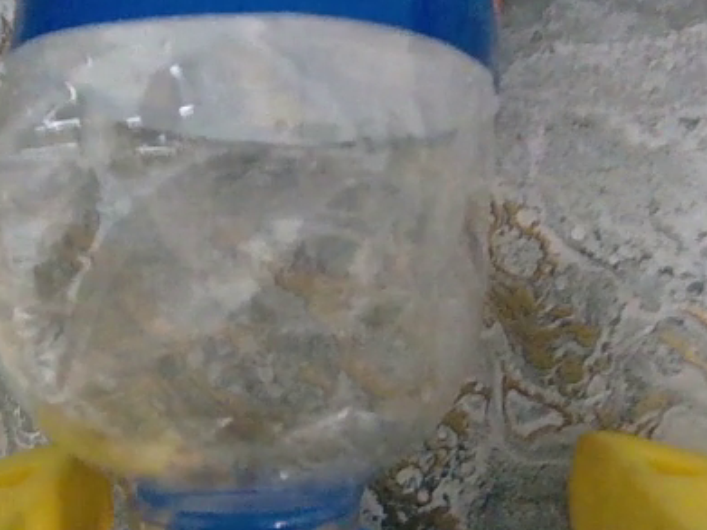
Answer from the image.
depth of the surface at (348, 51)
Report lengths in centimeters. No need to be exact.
approximately 6 centimeters

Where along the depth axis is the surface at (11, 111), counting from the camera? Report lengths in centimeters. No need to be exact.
approximately 7 centimeters

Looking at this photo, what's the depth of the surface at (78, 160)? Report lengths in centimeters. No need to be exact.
approximately 6 centimeters

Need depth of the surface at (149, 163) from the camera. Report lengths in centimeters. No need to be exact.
approximately 6 centimeters

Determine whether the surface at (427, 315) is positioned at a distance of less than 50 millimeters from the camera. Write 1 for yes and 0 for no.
0

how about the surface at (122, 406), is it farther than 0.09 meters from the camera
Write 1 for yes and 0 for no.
0

